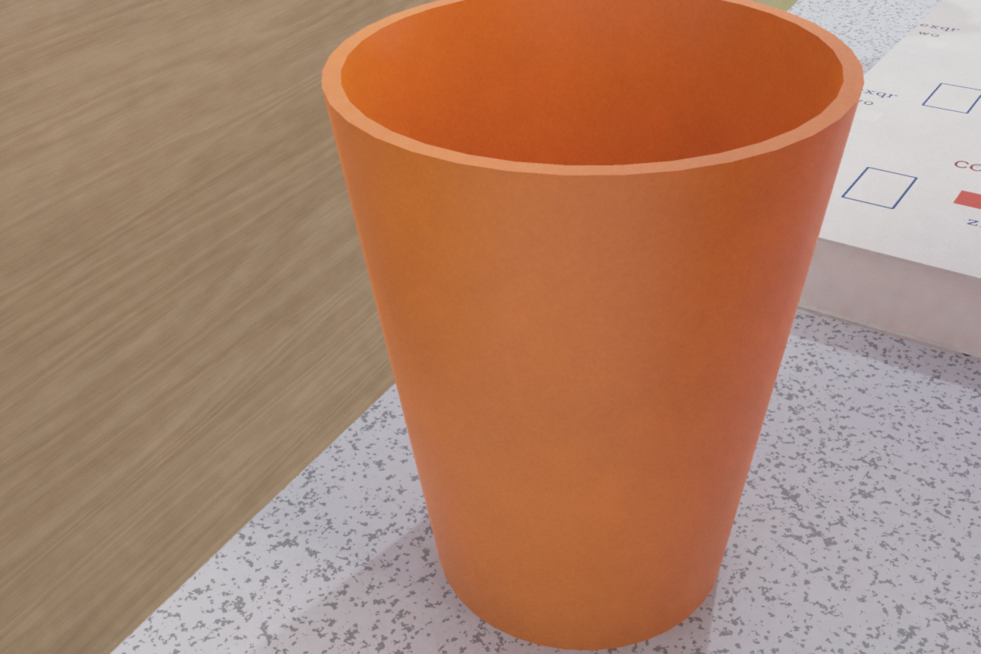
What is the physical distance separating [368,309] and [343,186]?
0.090 meters

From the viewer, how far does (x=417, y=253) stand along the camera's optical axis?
16.4cm

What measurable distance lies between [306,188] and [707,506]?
44.6 centimetres

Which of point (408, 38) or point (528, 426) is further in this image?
point (408, 38)

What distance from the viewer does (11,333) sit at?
455 millimetres

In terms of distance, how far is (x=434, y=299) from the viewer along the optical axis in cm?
16.7

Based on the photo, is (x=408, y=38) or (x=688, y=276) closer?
(x=688, y=276)

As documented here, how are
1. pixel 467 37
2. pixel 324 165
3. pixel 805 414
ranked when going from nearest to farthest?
pixel 467 37
pixel 805 414
pixel 324 165

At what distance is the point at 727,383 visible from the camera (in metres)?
0.175

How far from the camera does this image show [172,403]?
55.4 cm

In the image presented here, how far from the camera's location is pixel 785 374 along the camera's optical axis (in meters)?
0.285

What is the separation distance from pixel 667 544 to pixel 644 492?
1.7 centimetres

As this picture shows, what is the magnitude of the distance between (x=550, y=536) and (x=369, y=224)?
0.063m

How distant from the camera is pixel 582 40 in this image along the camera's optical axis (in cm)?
21.6

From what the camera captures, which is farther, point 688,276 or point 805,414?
point 805,414

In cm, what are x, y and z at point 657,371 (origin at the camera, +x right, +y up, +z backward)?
(2.5, -0.7, -16.7)

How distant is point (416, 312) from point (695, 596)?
86 mm

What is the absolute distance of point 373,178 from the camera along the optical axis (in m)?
0.162

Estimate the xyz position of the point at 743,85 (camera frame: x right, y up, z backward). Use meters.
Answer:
(0.047, 0.045, -0.205)

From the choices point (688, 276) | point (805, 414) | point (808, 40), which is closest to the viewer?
point (688, 276)

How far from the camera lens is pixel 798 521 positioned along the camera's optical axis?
0.240 meters

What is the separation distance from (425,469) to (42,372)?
0.324 meters

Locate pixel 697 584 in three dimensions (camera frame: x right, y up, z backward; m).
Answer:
(0.040, -0.049, -0.213)
